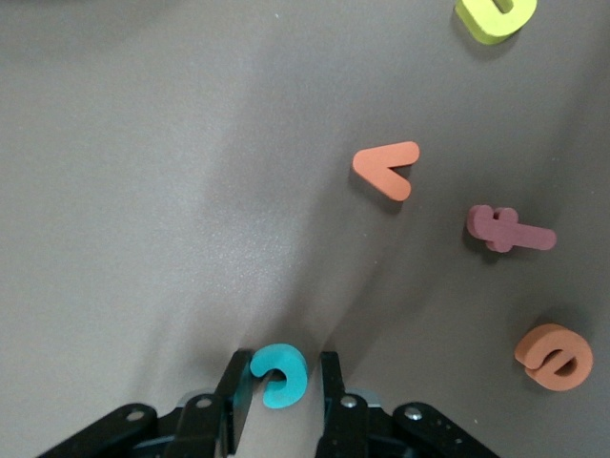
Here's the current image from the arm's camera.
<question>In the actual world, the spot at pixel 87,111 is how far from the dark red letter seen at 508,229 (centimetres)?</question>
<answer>18 cm</answer>
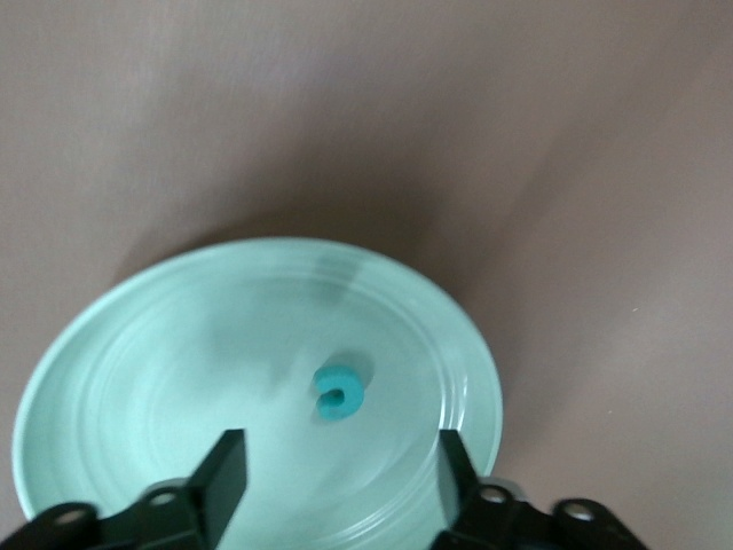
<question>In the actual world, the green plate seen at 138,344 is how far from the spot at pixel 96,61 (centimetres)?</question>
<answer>10 cm</answer>
